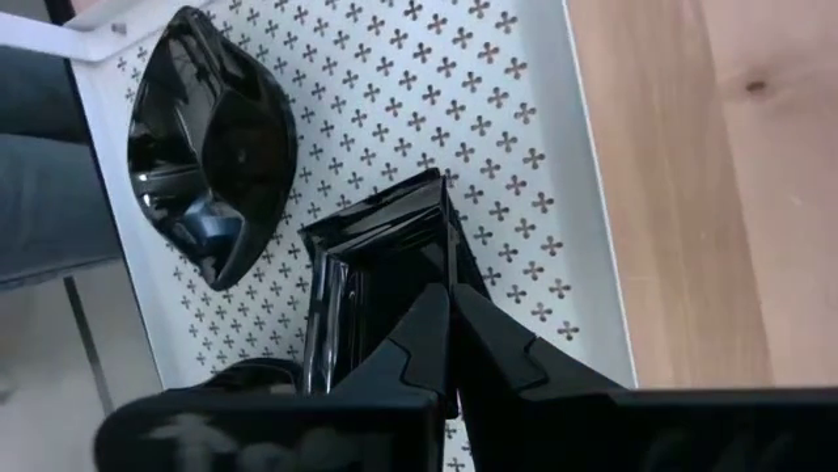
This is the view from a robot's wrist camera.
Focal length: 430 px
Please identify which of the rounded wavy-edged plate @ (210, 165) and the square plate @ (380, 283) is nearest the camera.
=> the square plate
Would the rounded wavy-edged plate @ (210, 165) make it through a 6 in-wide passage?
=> yes
